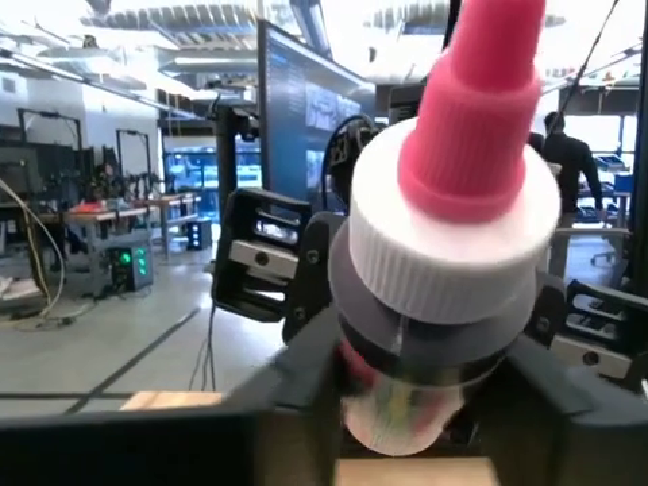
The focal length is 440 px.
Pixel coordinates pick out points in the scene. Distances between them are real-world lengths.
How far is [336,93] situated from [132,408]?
3.044ft

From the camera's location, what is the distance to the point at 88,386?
2694 millimetres

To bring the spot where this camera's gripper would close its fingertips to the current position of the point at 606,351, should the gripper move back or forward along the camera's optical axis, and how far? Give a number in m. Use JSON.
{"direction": "forward", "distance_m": 0.054}

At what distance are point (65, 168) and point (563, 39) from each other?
17.020 feet

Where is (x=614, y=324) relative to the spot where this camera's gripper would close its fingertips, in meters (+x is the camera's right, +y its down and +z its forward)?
(0.099, 0.013, 0.060)

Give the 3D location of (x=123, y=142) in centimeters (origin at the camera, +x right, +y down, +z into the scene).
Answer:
(-239.2, -121.0, 550.0)

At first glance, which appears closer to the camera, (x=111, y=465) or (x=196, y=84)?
(x=111, y=465)

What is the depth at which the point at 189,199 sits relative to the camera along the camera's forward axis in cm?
582.6

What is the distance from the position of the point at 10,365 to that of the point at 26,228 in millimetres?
1587

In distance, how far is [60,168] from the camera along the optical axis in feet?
15.235

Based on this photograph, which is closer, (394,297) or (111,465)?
(111,465)

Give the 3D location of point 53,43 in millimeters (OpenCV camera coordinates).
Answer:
(-2935, -2174, 5055)

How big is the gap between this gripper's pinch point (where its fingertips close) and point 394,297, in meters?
0.047

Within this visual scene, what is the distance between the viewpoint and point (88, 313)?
13.257 feet

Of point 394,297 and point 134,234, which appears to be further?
point 134,234

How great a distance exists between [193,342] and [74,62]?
380.6 centimetres

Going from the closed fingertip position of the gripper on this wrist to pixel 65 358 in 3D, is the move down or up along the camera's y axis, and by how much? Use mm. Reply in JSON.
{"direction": "down", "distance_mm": 764}

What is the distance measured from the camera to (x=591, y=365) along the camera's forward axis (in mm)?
163

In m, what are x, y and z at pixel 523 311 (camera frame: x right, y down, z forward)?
(0.032, 0.011, 0.068)

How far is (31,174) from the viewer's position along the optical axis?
420.0cm

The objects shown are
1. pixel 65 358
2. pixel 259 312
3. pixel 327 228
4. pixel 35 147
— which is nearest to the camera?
pixel 327 228

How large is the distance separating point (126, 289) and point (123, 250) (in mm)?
410

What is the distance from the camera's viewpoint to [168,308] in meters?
4.158

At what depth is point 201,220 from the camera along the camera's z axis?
6060 millimetres

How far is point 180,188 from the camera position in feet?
19.032

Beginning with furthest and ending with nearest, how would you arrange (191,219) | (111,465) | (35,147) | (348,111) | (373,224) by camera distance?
(191,219) → (35,147) → (348,111) → (373,224) → (111,465)
